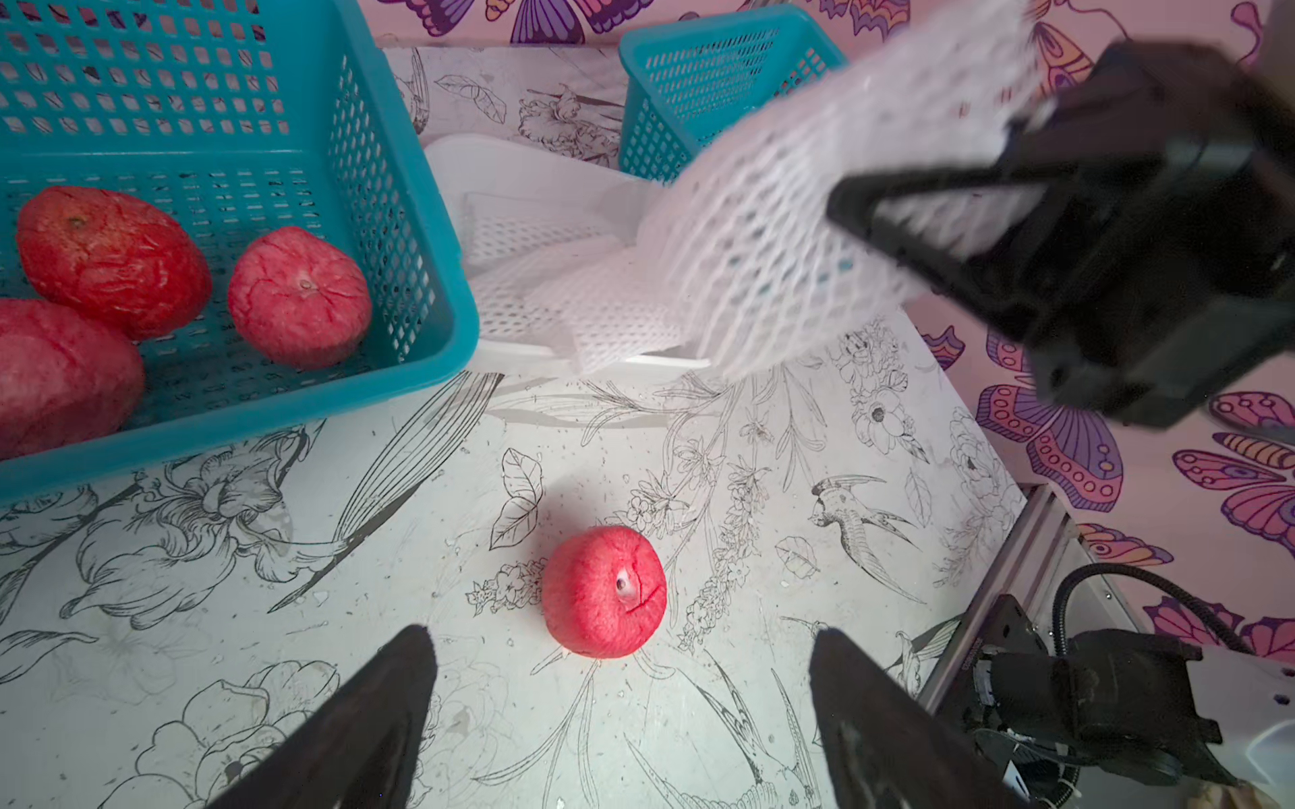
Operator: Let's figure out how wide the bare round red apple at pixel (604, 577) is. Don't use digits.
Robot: Seven centimetres
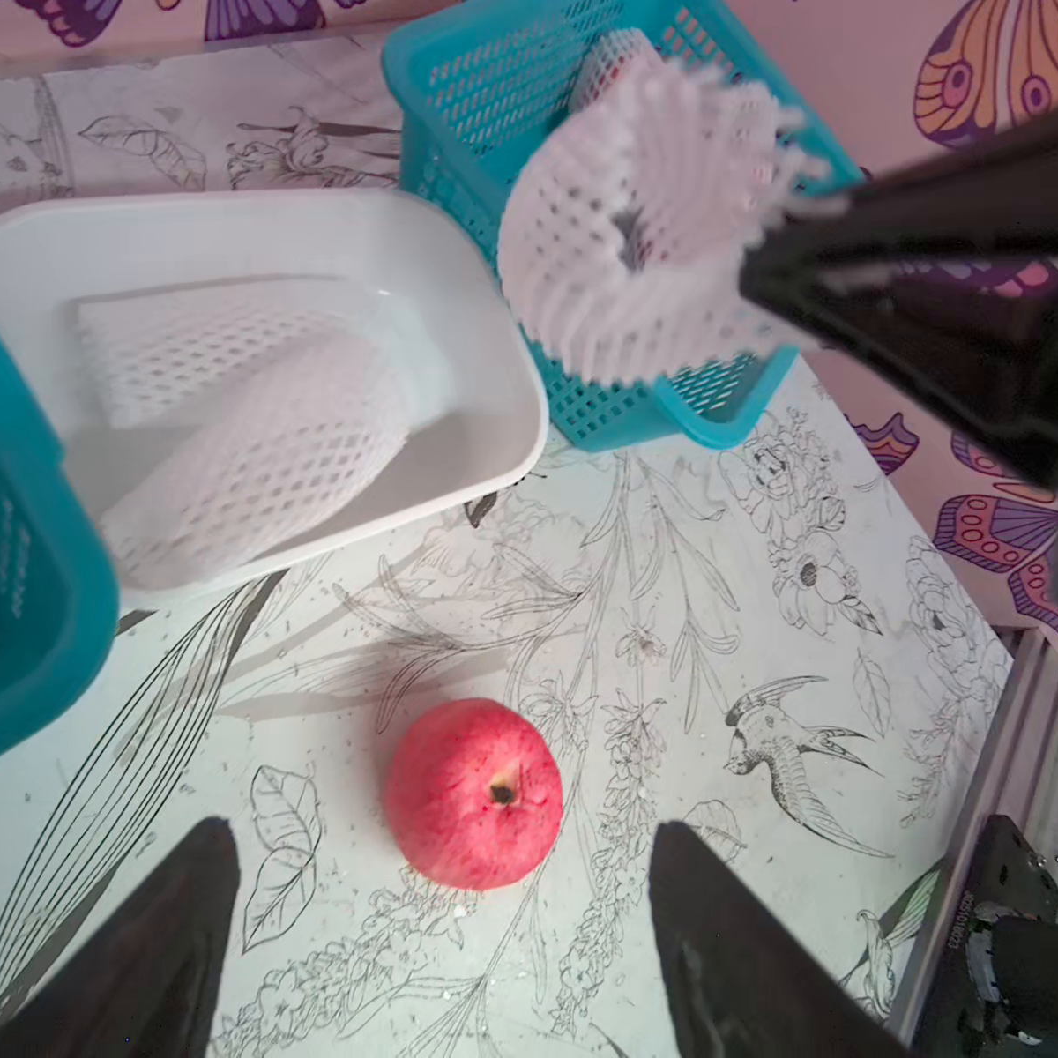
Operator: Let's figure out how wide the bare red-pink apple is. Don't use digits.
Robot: Seven centimetres
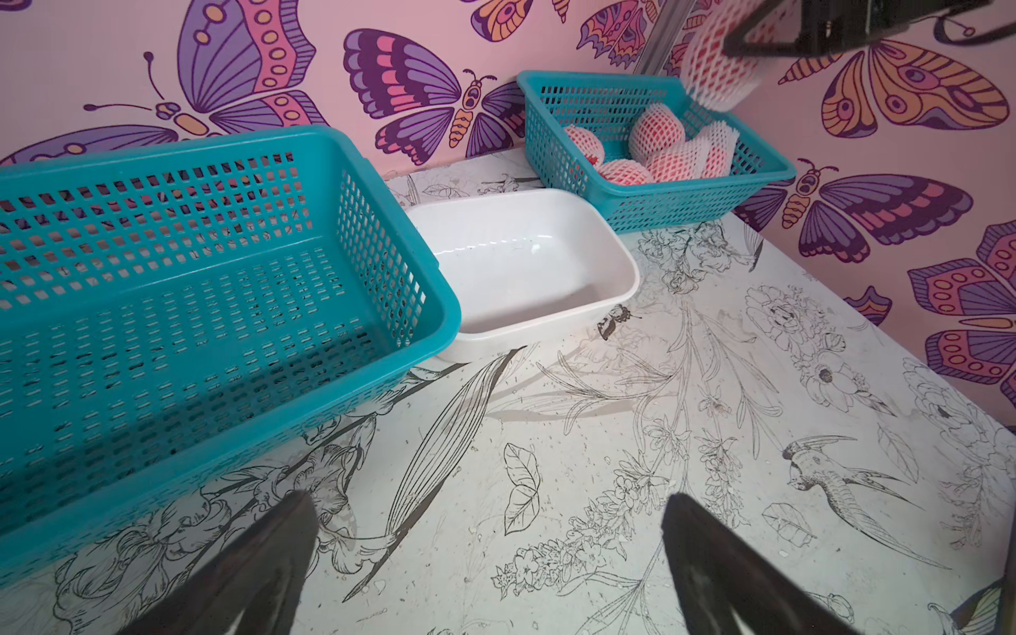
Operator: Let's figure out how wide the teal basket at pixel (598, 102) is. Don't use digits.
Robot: Thirty-eight centimetres
